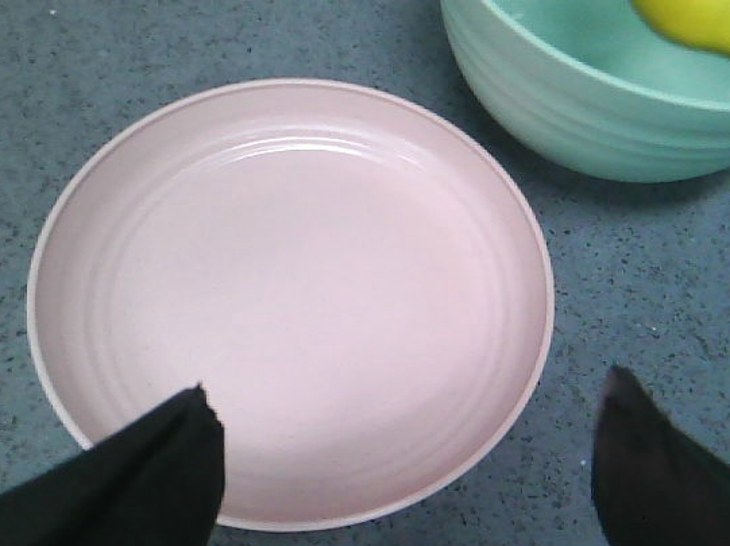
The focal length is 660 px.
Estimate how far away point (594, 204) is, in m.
0.326
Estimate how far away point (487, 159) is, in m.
0.295
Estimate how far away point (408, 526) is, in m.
0.241
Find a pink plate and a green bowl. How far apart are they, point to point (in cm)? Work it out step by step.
Pink plate: at (298, 246), depth ≈ 28.8 cm
Green bowl: at (613, 101), depth ≈ 22.9 cm
Gap in the image plane ≈ 12.8 cm
Depth gap = 28.8 - 22.9 = 5.9 cm
Straight-line distance = sqrt(gap in the image plane^2 + depth gap^2) = sqrt(12.8^2 + 5.9^2) = 14.1 cm
